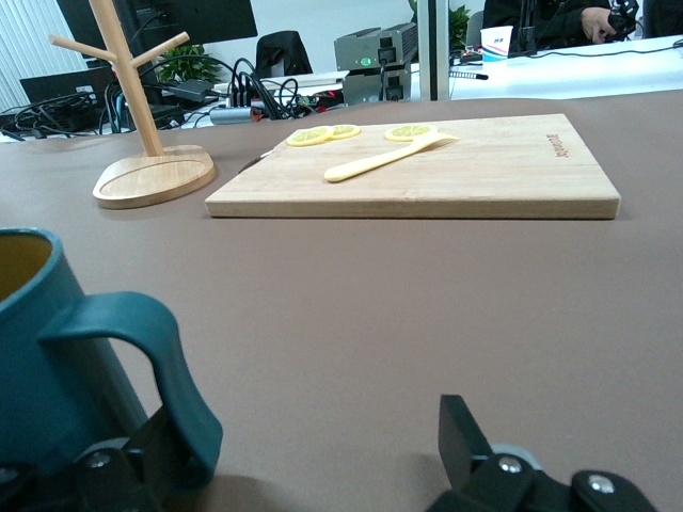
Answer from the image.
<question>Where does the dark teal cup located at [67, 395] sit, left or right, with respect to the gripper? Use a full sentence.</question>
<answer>The lateral correction needed for the dark teal cup located at [67, 395] is to the left.</answer>
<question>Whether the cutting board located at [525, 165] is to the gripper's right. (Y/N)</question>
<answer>Y</answer>
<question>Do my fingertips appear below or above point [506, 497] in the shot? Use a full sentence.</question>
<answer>In the shot, the fingertips are above point [506, 497].</answer>
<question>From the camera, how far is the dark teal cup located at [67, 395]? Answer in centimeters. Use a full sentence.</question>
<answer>The dark teal cup located at [67, 395] appears at a camera distance of 10.7 cm.</answer>
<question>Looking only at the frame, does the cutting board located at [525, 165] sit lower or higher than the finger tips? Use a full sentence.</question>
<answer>The cutting board located at [525, 165] is higher in the frame.</answer>
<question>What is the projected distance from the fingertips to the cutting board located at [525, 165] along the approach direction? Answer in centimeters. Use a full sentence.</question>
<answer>Only counting the approach direction, the cutting board located at [525, 165] is forward of the fingertip plane by 19.0 cm.</answer>
